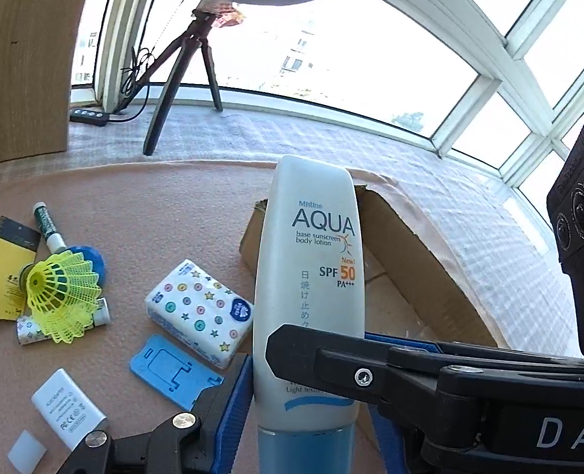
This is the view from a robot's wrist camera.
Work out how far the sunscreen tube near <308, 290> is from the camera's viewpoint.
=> 11.1 cm
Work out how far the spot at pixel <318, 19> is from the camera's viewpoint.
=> 48.9 cm
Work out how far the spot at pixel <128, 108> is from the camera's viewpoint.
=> 41.7 cm
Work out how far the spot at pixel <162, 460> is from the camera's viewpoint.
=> 5.2 cm
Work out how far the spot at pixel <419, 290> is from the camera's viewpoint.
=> 33.3 cm
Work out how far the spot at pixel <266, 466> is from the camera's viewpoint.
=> 9.4 cm
